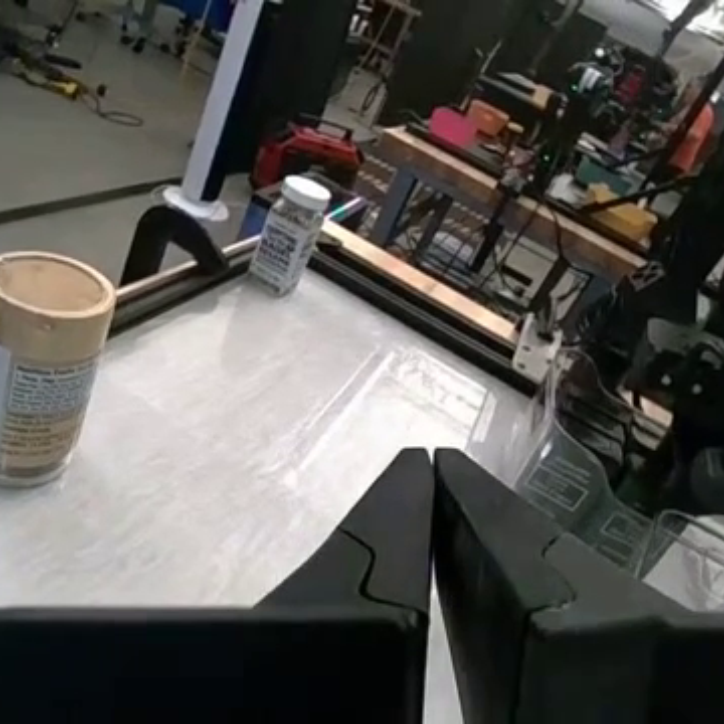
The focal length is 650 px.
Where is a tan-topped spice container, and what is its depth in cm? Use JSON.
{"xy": [31, 373], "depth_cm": 30.3}
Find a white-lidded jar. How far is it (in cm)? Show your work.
Position in the image: (292, 230)
Opposite edges: (269, 288), (310, 179)
Span in pixels = sqrt((310 - 269)^2 + (288 - 179)^2) = 116 px
Real span ≈ 11.2 cm
Depth = focal length * real span / span in pixels = 650 * 11.2 / 116 = 62.8 cm
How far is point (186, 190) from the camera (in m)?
2.959
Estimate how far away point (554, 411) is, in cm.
48.7
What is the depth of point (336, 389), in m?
0.557
